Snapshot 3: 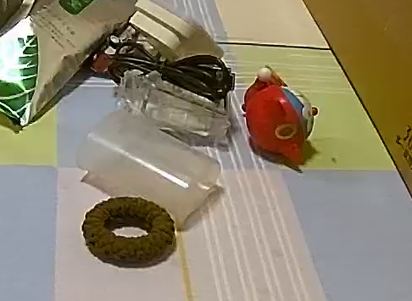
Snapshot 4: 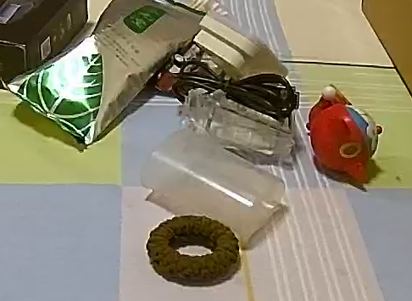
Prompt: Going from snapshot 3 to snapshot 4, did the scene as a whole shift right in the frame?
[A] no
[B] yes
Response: [B]

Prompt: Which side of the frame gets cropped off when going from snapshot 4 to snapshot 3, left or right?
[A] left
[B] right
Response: [A]

